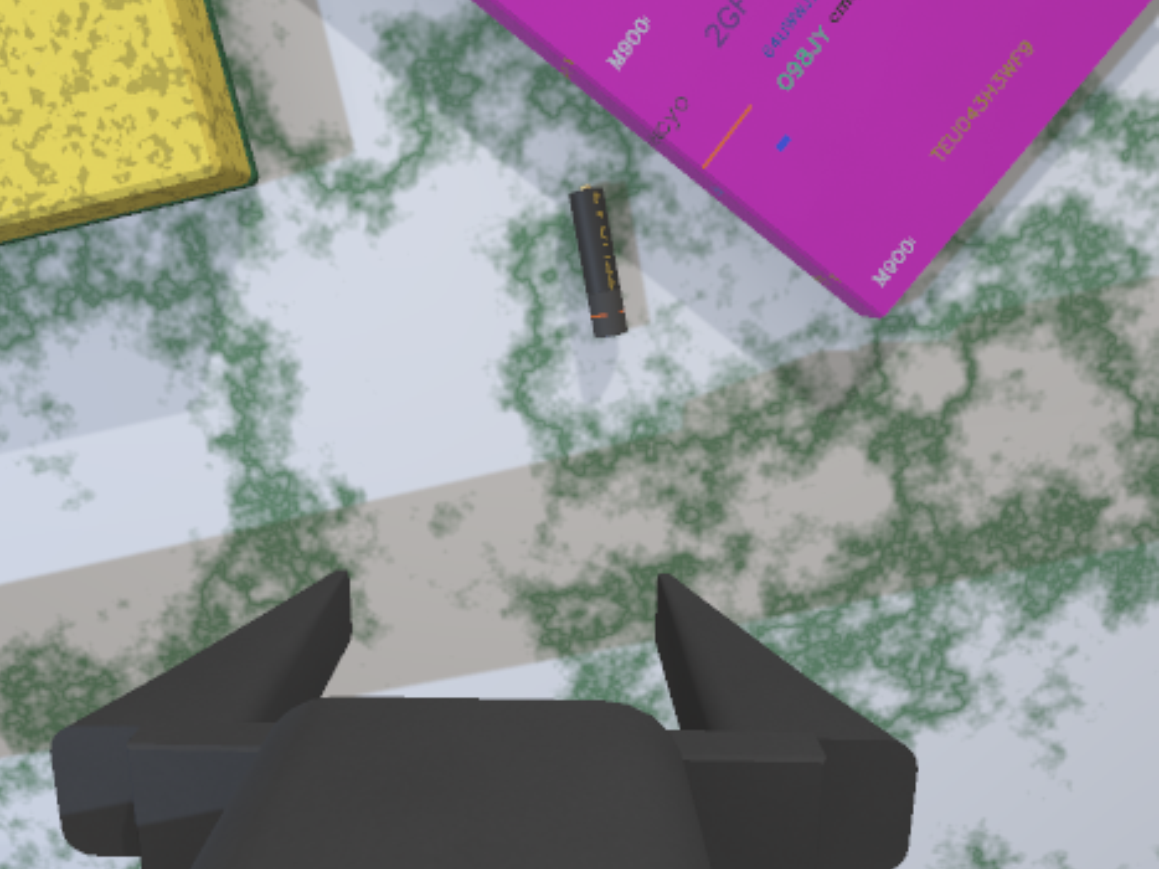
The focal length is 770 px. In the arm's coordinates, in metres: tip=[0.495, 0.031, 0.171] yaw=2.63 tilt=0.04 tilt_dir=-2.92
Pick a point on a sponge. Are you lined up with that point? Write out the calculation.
Sponge: pixel (55, 90)
Going straight down, the gripper lands at: (511, 488)
Offset right in the image ≈ -0.117 m
Offset up in the image ≈ 0.117 m
Image right, in the arm's axes = (cos(yaw), sin(yaw)) = (cos(2.63), sin(2.63)) = (-0.872, 0.490)
Image up, in the arm's axes = (-sin(yaw), cos(yaw)) = (-0.490, -0.872)
Move = offset right · image right + offset up · image up = -0.117 · (-0.872, 0.490) + 0.117 · (-0.490, -0.872) = (0.045, -0.159) m
Target = tip + move = (0.495, 0.031) + (0.045, -0.159) = (0.540, -0.128) m
Length of the move = √(0.045² + (-0.159)²) = 0.165 m
Lined up (within 0.02 m)? 0.165 ≥ 0.02, so no
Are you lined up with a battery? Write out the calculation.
Battery: pixel (599, 261)
Going straight down, the gripper lands at: (511, 488)
Offset right in the image ≈ 0.027 m
Offset up in the image ≈ 0.072 m
Image right, in the arm's axes = (cos(yaw), sin(yaw)) = (cos(2.63), sin(2.63)) = (-0.872, 0.490)
Image up, in the arm's axes = (-sin(yaw), cos(yaw)) = (-0.490, -0.872)
Move = offset right · image right + offset up · image up = 0.027 · (-0.872, 0.490) + 0.072 · (-0.490, -0.872) = (-0.059, -0.050) m
Target = tip + move = (0.495, 0.031) + (-0.059, -0.050) = (0.436, -0.019) m
Length of the move = √((-0.059)² + (-0.050)²) = 0.077 m
Lined up (within 0.02 m)? 0.077 ≥ 0.02, so no
